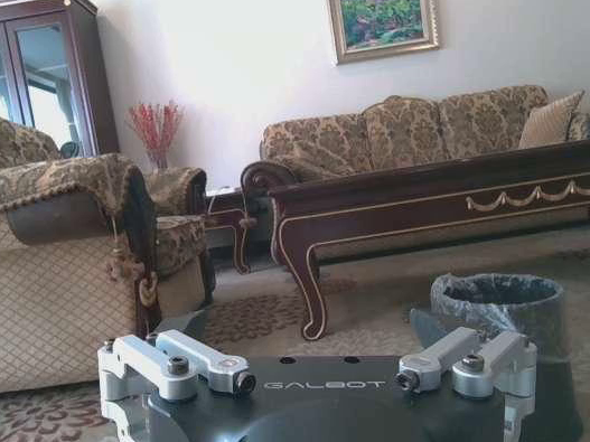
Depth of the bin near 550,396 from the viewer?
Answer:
The depth is 0.77 m.
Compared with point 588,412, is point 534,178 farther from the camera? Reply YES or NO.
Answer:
YES.
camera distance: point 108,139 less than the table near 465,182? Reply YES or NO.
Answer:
NO.
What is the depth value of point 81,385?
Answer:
It's about 1.33 m away.
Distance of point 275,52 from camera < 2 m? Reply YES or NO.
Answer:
NO.
